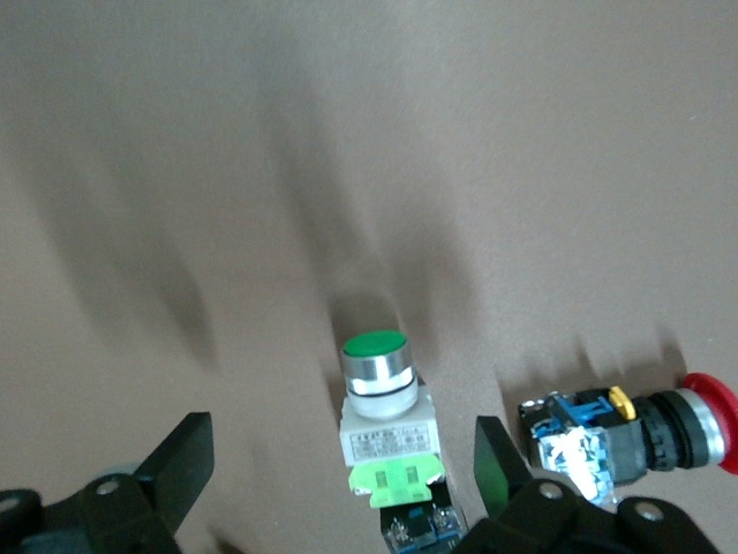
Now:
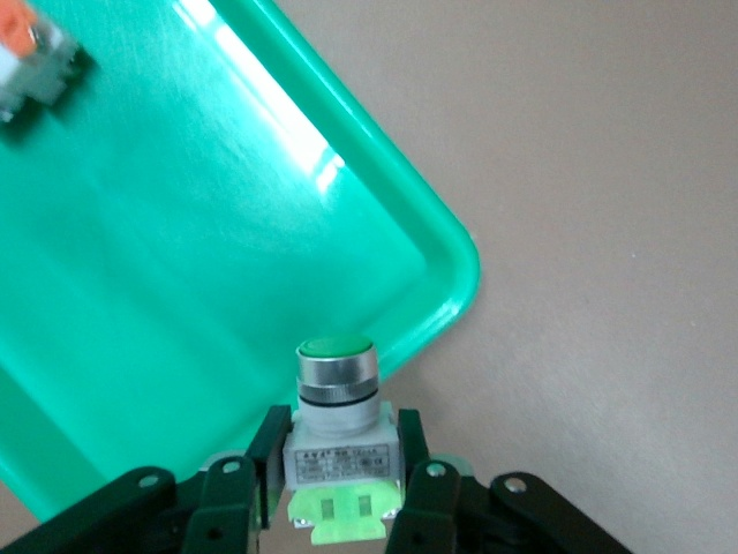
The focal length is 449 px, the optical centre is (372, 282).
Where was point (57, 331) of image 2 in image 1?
out of view
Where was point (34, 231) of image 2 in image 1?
out of view
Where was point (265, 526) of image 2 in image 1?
on the gripper
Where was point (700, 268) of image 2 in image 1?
out of view
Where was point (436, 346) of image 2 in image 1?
out of view
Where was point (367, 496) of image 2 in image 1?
moved
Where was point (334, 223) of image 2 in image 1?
out of view
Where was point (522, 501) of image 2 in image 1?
on the gripper
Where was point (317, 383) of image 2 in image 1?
moved
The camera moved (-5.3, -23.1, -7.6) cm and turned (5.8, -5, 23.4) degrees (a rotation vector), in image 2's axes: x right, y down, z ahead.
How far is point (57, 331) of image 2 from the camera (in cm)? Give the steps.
Same point in image 1: out of view, so can't triangulate
Depth ≈ 23.8 cm
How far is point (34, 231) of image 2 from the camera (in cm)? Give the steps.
Same point in image 1: out of view, so can't triangulate
Depth ≈ 23.4 cm
